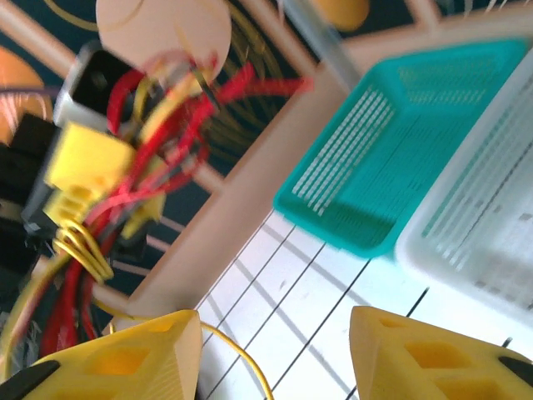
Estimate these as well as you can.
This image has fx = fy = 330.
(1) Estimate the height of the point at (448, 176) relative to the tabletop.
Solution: It's 103 millimeters up.
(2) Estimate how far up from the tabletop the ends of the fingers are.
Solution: I'd estimate 346 millimeters.
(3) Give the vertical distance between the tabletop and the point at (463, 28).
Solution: Its height is 88 millimeters.
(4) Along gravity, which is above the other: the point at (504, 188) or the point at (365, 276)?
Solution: It's the point at (504, 188).
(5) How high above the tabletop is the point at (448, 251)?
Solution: It's 43 millimeters up.
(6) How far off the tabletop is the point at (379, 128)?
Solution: It's 19 millimeters up.
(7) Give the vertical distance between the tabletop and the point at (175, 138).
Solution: Its height is 378 millimeters.
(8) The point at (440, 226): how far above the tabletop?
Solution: Its height is 76 millimeters.
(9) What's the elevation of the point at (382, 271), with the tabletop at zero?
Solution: It's 0 millimeters up.
